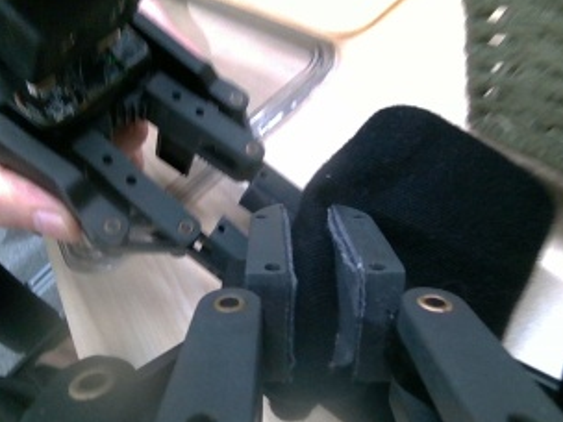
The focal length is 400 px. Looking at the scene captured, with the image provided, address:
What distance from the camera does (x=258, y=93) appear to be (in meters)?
0.250

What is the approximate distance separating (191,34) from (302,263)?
0.987 ft

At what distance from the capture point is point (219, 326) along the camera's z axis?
0.201 feet

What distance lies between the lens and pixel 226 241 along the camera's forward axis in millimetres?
132

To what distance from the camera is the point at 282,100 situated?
0.771 feet

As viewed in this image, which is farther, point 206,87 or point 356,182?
point 206,87

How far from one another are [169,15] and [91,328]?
0.299m

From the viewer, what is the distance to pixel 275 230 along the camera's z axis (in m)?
0.089

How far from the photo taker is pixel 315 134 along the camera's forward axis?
0.211 metres

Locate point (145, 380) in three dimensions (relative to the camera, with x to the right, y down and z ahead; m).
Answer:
(-0.019, 0.024, 0.055)

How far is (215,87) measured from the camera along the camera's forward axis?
0.514ft

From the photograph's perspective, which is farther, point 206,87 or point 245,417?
point 206,87

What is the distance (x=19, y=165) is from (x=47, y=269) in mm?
1395

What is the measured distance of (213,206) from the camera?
21.1 centimetres

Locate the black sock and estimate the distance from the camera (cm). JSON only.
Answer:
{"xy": [436, 195], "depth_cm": 9.6}

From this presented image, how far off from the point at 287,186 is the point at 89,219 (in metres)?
0.070

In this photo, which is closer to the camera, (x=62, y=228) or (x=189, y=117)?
(x=62, y=228)

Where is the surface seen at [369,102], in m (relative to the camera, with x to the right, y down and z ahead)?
(0.045, -0.056, 0.208)
